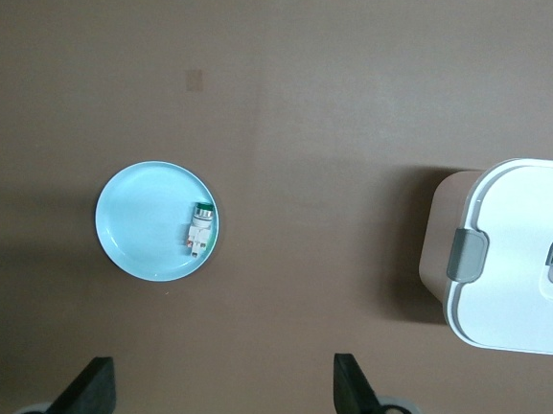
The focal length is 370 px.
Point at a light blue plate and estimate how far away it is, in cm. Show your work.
Pixel: (147, 202)
Edge pixels: (96, 221), (218, 221)
Size in the image = 218 - 96 = 122 px
Actual size ~ 18.5 cm
Distance from the camera = focal length * actual size / size in the image = 370 * 18.5 / 122 = 56.1 cm
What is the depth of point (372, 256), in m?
0.59
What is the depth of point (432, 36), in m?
0.53
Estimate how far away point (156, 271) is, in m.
0.58
